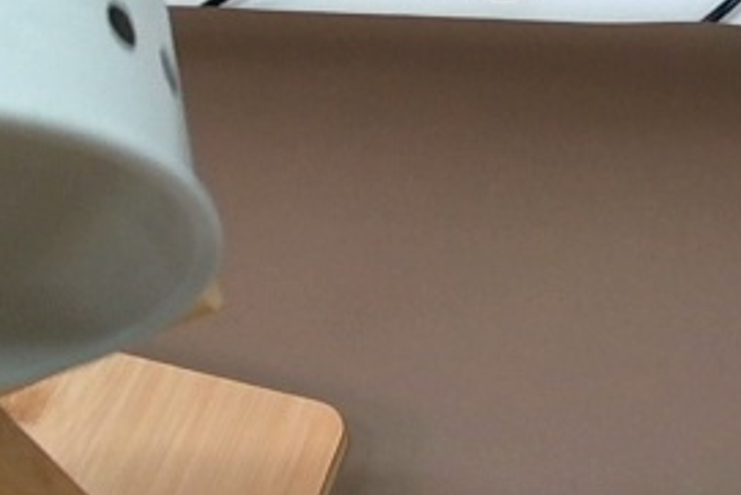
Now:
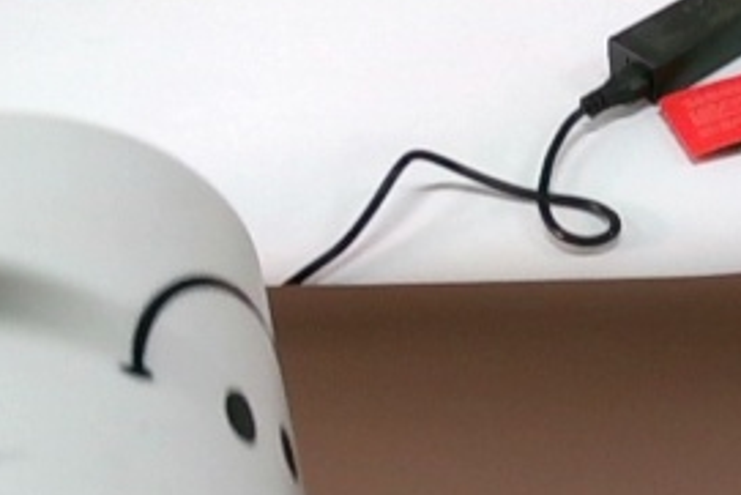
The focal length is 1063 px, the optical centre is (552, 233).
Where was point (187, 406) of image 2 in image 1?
[72, 5]
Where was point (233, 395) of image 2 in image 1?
[116, 6]
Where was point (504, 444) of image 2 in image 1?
[408, 165]
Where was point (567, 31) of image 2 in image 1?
out of view
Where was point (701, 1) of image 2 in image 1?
out of view
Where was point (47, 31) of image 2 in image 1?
out of view
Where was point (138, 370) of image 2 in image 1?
out of view
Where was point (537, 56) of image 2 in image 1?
out of view
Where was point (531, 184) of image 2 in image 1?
out of view
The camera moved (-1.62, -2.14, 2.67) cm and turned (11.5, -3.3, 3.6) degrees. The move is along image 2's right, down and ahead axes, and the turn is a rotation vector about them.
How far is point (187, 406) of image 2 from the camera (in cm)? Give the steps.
Same point in image 1: (72, 5)
Lens distortion: small
Corrected for the turn = (72, 5) rotated by (-11.5, 3.3, -3.6) degrees = (146, 252)
Shift in y = 252 − 406 = -154 px
Pixels from centre = 252 − 233 = 19 px
Depth = (focal length × move down − pixels from centre × move ahead) / shift = (1063 × (-2.14) − 19 × 2.67) / (-154) = (-2274.82 − 50.73) / (-154) = -2325.55 / (-154) = 15.1 cm
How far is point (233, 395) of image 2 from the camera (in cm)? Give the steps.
Same point in image 1: (116, 6)
Lens distortion: small
Corrected for the turn = (116, 6) rotated by (-11.5, 3.3, -3.6) degrees = (187, 250)
Shift in y = 250 − 395 = -145 px
Pixels from centre = 250 − 233 = 17 px
Depth = (focal length × move down − pixels from centre × move ahead) / shift = (1063 × (-2.14) − 17 × 2.67) / (-145) = (-2274.82 − 45.39) / (-145) = -2320.21 / (-145) = 16.0 cm
